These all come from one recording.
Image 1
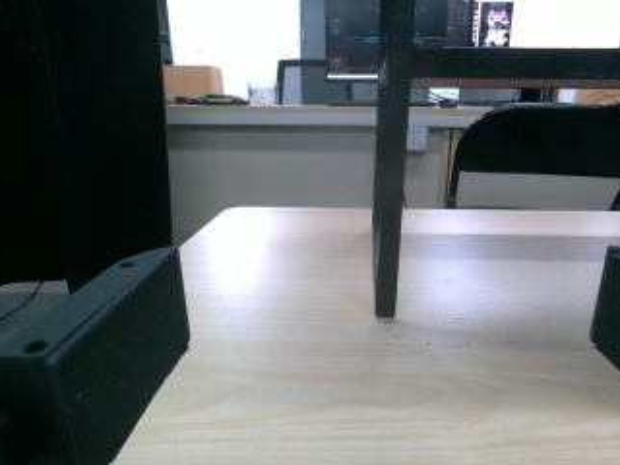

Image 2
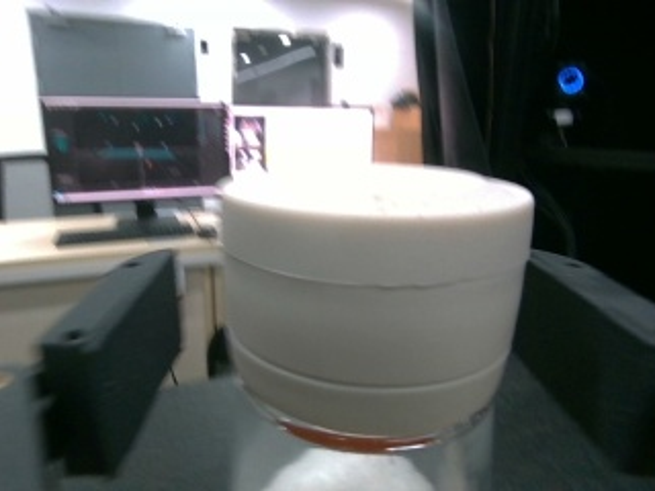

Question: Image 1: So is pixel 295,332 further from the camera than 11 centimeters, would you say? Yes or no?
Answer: yes

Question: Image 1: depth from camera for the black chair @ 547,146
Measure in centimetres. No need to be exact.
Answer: 94

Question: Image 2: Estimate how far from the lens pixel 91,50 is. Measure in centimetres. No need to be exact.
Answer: 263

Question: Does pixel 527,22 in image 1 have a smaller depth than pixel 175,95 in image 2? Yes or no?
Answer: yes

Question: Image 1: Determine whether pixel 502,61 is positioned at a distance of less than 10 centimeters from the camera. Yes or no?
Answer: no

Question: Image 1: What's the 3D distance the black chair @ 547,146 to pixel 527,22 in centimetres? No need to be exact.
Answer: 95

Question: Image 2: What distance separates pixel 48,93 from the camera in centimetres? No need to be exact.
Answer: 259

